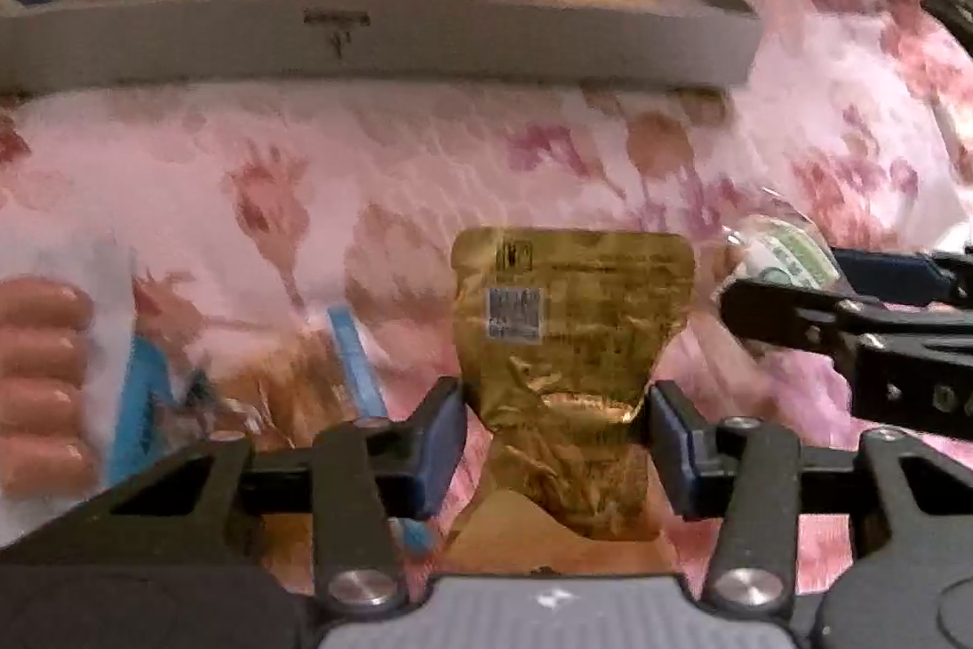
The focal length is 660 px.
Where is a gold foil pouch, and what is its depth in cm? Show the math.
Location: (570, 314)
Edge pixels: (564, 526), (574, 229)
Size in the image = sqrt((574 - 564)^2 + (526 - 229)^2) = 297 px
True size ≈ 6.5 cm
Distance = focal length * true size / size in the image = 660 * 6.5 / 297 = 14.4 cm
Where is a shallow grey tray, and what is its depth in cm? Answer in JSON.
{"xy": [348, 47], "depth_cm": 22.5}
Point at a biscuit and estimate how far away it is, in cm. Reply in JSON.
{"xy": [784, 253], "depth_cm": 21.1}
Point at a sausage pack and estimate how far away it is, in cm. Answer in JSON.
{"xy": [37, 385], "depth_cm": 13.5}
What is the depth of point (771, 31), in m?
0.369
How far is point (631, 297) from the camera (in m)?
0.141
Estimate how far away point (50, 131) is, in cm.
18.3
